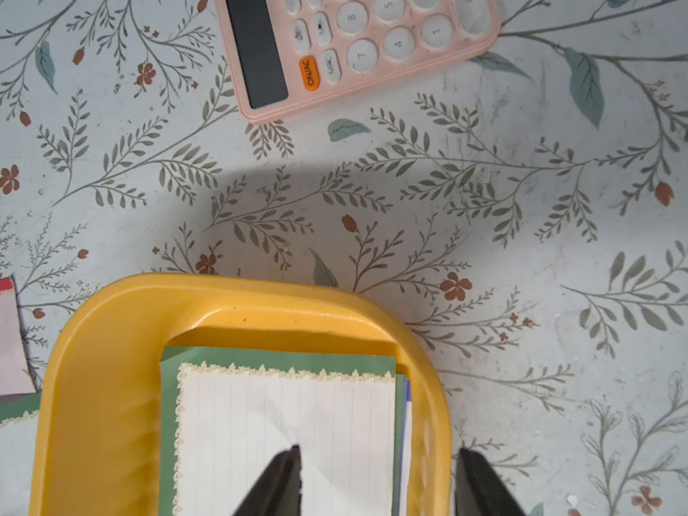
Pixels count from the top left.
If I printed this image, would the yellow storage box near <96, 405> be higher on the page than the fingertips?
Yes.
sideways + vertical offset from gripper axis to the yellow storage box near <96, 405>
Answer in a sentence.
The gripper should go 0.131 meters to the left and 0.049 meters down.
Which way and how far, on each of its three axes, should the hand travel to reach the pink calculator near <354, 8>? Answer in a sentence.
I can touch the pink calculator near <354, 8> with my fingertips by moving 0.017 meters to the left, 0.103 meters up and 0.168 meters forward.
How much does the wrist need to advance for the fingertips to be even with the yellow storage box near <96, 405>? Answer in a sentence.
Projected onto the approach axis, the distance from the fingertips to the yellow storage box near <96, 405> comes to 0.066 meters.
